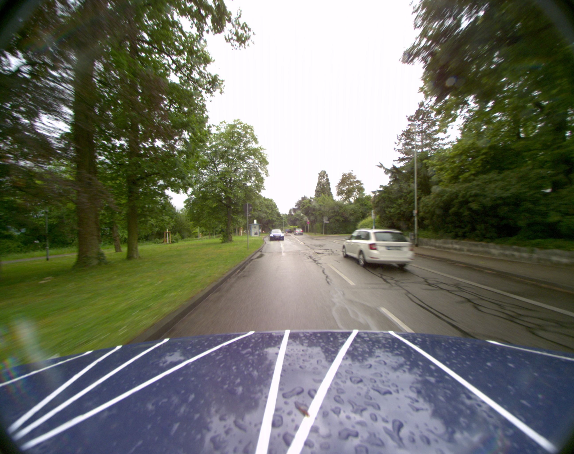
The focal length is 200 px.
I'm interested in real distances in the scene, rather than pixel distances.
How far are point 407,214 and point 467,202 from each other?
21.5 feet

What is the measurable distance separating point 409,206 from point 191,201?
20368 mm

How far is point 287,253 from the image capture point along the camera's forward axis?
12.7m

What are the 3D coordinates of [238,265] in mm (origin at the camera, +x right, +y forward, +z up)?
(-2065, 8315, -1494)

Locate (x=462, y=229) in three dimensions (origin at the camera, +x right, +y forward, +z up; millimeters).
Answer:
(9866, 11394, 1)

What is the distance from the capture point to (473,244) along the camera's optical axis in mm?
10435

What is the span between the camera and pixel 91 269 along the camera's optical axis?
7.87 metres

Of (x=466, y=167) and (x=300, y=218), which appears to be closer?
(x=466, y=167)

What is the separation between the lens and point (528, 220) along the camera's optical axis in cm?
795

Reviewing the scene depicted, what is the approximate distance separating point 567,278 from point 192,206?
24318 millimetres

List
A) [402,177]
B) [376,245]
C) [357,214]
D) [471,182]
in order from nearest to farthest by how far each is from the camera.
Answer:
1. [376,245]
2. [471,182]
3. [402,177]
4. [357,214]

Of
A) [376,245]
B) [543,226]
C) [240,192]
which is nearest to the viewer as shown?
[376,245]

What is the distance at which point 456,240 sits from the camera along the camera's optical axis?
11748 mm

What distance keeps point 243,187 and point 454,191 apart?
1754cm

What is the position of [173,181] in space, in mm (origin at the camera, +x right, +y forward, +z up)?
(-6638, 11622, 2765)

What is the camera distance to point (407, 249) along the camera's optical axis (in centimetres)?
550

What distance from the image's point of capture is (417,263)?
5486mm

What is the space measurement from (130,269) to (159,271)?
2.03m

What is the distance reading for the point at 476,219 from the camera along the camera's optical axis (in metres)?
10.00

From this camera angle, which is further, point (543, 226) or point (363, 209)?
point (363, 209)

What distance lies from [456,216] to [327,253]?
24.3 feet

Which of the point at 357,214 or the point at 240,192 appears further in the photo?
the point at 357,214

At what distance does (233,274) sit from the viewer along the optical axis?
703cm
